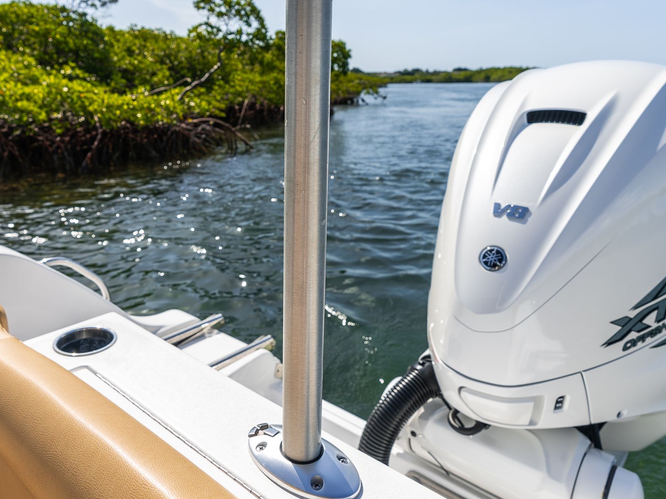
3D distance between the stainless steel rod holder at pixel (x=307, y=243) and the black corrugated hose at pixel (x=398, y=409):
629 millimetres.
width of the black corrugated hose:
60 millimetres.
